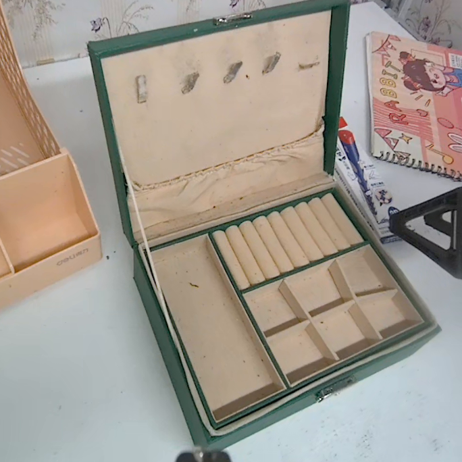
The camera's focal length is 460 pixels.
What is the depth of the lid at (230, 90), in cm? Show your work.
Actual span ≈ 17.5 cm
Edges: (216, 18), (253, 207)
Span in pixels = √((253 − 216)² + (207 − 18)²) = 193 px
Depth = focal length × actual span / span in pixels = 460 × 17.5 / 193 = 41.7 cm
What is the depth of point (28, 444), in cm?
36.8
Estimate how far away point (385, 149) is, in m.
0.597
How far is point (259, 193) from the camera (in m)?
0.469
